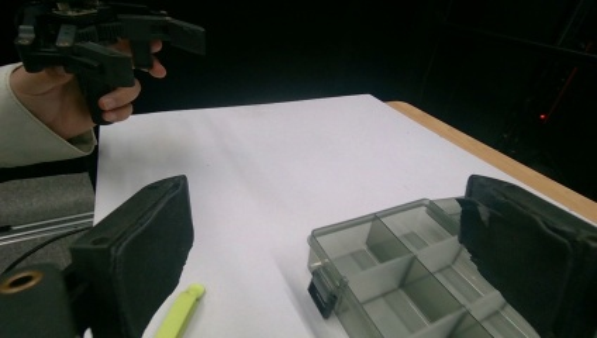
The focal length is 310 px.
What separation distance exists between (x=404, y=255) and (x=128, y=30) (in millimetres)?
312

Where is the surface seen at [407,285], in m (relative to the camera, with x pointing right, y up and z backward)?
(0.087, -0.093, -0.243)

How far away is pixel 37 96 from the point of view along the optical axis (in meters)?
0.270

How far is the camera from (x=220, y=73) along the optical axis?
0.915 m

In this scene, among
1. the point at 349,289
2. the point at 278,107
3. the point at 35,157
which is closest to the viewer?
the point at 349,289

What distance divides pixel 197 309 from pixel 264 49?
883 millimetres

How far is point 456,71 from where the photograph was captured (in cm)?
136.3

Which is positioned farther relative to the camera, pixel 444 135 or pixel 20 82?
pixel 444 135

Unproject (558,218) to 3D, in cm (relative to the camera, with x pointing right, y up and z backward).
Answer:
(5.5, -1.1, -6.4)

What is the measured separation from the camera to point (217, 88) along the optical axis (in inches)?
36.51

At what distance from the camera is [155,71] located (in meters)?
0.317

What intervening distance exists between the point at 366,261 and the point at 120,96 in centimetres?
28.6

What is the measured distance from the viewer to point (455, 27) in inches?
48.34

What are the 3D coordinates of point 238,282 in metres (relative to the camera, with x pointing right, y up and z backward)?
(-0.047, -0.091, -0.244)

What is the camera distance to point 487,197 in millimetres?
80

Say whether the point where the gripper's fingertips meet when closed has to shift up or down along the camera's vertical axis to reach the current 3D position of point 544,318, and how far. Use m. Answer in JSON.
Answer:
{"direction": "down", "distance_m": 0.026}

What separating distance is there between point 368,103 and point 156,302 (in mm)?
601

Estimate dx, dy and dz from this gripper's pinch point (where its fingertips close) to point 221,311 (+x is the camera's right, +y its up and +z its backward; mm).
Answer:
(-64, -98, -109)

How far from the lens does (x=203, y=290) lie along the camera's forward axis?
9.10 inches

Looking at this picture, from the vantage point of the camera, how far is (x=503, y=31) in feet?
4.002

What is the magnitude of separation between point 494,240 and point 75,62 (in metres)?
0.269

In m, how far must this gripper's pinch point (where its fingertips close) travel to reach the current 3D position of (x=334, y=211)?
0.220

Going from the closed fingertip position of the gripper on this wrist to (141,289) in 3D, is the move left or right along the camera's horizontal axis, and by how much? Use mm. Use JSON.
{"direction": "left", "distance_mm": 41}

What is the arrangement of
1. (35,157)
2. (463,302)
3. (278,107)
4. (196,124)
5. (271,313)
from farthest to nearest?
(278,107) > (196,124) > (35,157) > (463,302) > (271,313)

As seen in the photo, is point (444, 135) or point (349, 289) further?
point (444, 135)

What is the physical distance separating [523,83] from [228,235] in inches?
56.95

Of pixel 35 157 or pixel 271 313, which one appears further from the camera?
pixel 35 157
